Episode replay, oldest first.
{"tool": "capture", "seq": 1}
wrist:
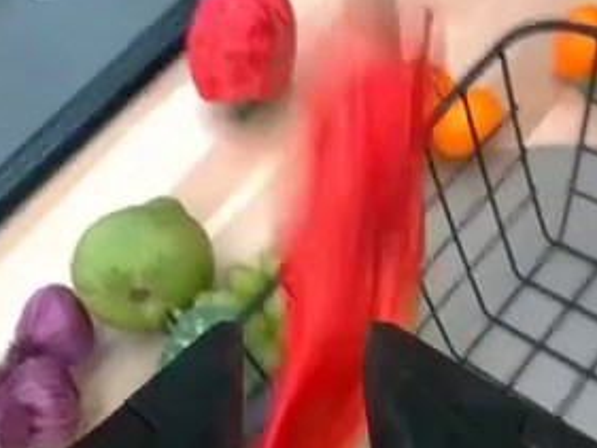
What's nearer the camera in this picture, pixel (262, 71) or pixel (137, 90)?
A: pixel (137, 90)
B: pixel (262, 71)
B: pixel (262, 71)
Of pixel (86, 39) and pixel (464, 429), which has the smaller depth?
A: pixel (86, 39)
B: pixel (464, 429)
B: pixel (464, 429)
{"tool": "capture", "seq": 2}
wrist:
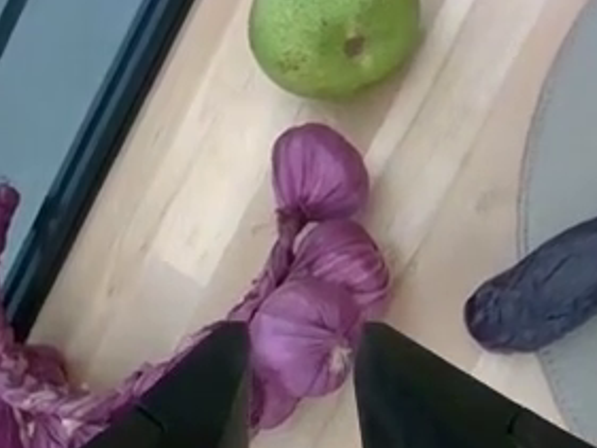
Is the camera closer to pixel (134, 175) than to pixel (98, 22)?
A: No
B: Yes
B: Yes
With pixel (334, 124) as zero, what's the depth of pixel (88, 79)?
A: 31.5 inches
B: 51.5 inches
B: 51.5 inches
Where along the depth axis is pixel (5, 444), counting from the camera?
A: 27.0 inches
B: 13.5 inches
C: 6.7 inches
B: 13.5 inches
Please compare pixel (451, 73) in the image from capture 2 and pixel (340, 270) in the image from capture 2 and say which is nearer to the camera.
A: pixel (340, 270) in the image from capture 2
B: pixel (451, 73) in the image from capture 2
A: pixel (340, 270) in the image from capture 2
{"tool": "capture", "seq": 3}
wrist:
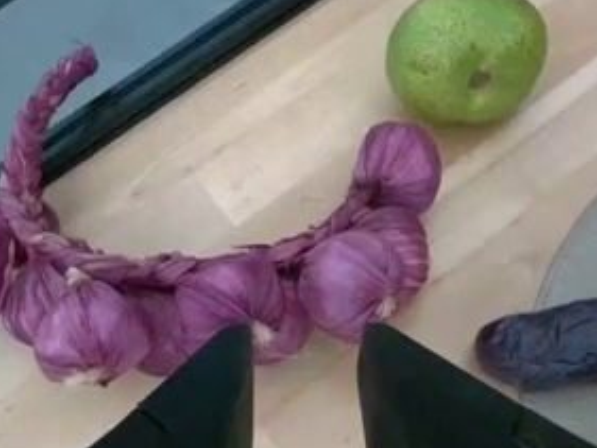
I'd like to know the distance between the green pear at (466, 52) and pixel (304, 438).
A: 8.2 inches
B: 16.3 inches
A: 8.2 inches
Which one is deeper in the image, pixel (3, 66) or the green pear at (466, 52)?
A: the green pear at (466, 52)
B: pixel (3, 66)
B: pixel (3, 66)
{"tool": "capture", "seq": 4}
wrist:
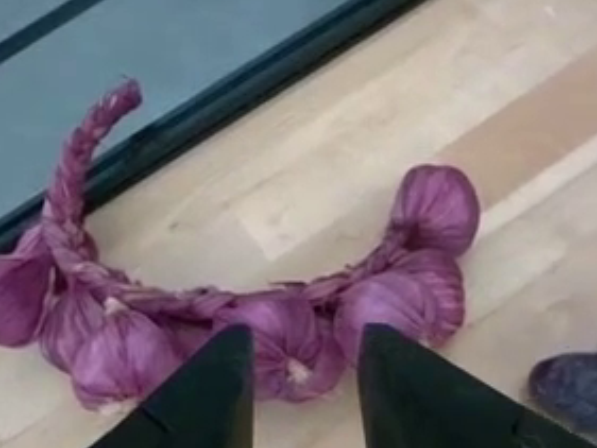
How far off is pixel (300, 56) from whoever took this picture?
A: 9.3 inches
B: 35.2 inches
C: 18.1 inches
C: 18.1 inches
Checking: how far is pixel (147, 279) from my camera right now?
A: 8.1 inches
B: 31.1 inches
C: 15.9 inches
C: 15.9 inches
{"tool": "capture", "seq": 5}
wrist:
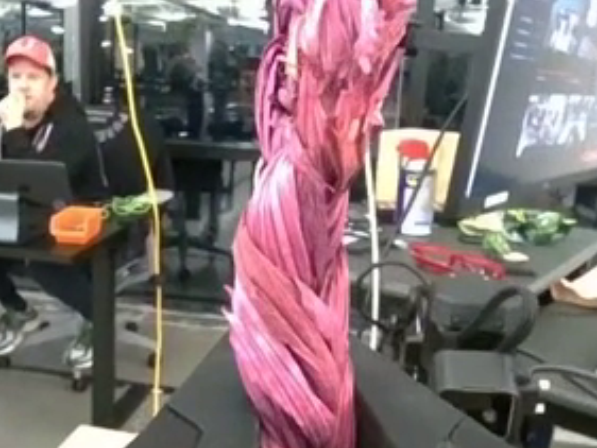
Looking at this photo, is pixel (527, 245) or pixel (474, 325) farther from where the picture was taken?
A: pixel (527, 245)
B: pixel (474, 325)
A: pixel (527, 245)
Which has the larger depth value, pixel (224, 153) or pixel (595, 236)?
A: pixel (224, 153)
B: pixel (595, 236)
A: pixel (224, 153)
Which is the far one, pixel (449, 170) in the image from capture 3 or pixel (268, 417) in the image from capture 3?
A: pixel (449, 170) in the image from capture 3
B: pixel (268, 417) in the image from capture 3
A: pixel (449, 170) in the image from capture 3
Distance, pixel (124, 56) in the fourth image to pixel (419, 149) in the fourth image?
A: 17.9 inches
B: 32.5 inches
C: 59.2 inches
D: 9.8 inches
C: 59.2 inches
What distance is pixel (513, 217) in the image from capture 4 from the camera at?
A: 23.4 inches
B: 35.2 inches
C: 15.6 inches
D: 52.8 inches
C: 15.6 inches
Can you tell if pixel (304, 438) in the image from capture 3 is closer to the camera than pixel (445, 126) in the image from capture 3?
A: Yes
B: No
A: Yes
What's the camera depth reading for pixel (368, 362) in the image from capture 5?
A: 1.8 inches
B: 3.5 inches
B: 3.5 inches
